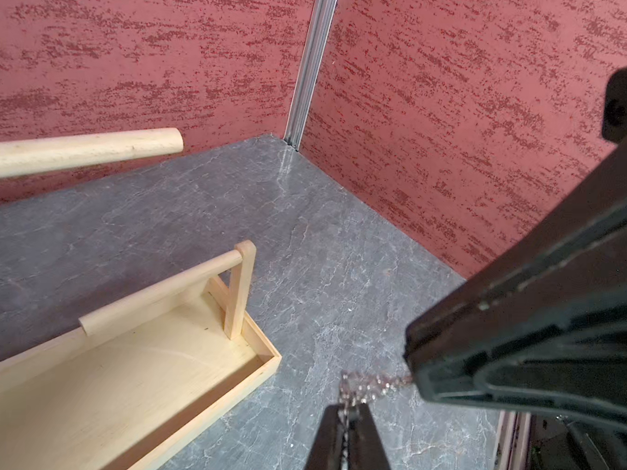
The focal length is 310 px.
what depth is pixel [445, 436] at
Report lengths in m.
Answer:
Looks like 0.398 metres.
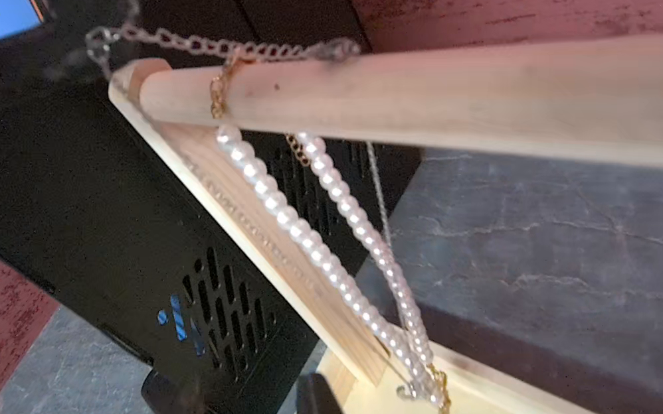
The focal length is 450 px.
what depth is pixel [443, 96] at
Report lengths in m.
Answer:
Looks like 0.086 metres.
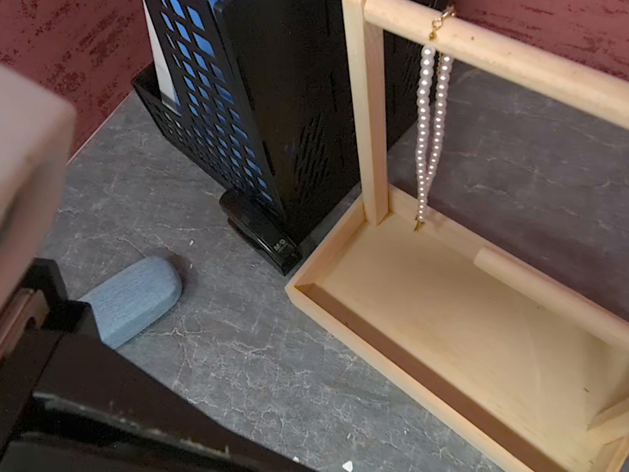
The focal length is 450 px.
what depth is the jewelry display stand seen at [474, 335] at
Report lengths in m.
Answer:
Looks like 0.427 metres.
